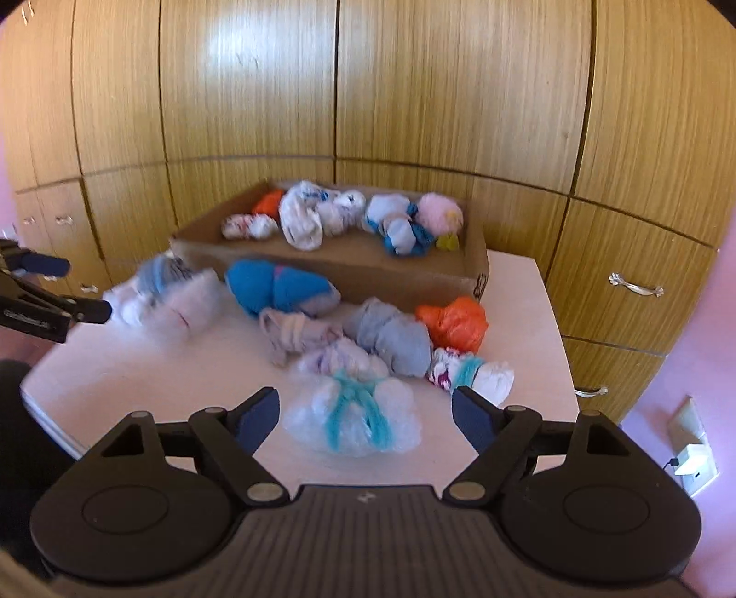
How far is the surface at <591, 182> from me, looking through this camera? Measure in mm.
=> 343 mm
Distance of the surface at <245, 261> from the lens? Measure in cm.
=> 27.9 cm
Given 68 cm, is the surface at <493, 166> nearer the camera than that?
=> yes
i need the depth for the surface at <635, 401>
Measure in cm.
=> 52.8 cm
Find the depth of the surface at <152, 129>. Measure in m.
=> 0.414 m
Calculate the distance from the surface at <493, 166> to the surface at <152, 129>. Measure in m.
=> 0.535 m
